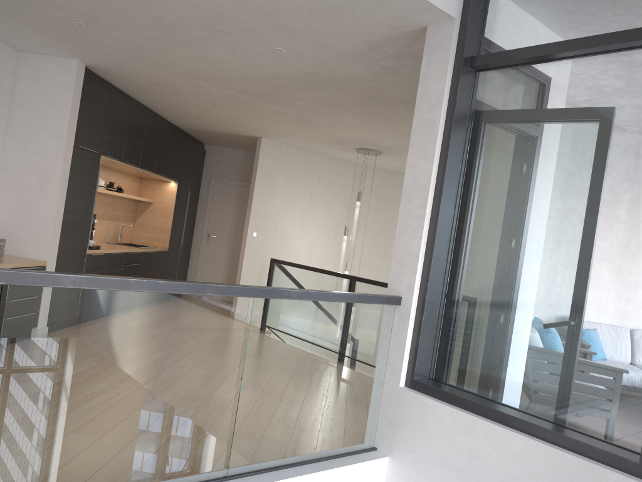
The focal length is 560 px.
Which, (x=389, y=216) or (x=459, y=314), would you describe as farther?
(x=389, y=216)

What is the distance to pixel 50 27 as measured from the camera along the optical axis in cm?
445

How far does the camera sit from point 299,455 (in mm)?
2837

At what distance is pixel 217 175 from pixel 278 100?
4360 mm

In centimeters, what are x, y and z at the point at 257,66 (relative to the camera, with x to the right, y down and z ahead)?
(-53, -146, 464)

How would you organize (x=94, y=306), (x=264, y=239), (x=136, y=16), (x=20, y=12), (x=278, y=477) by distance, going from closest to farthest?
(x=94, y=306) < (x=278, y=477) < (x=136, y=16) < (x=20, y=12) < (x=264, y=239)

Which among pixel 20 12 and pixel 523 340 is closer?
pixel 523 340

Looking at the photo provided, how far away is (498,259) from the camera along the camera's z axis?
2956 mm

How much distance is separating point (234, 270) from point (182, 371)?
7544 mm

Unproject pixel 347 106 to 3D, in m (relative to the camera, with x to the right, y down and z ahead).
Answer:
(0.26, -1.34, 5.54)

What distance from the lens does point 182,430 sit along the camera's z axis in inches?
93.7

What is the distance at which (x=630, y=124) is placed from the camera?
2.53 metres

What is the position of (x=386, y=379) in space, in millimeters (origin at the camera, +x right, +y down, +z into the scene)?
(379, 801, 3220)

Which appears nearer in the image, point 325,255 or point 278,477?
point 278,477

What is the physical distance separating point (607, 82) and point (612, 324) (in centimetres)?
113

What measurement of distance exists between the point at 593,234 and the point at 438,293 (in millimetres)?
905

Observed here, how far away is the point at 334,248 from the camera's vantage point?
9.38 metres

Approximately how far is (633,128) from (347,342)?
5.64 ft

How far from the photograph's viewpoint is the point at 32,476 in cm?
200

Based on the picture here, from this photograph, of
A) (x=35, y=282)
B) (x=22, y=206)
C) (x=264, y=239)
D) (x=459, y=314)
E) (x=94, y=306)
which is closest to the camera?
(x=35, y=282)

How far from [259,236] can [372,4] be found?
5.52 metres

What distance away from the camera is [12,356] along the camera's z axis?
192cm

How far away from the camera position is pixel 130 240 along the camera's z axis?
866 cm
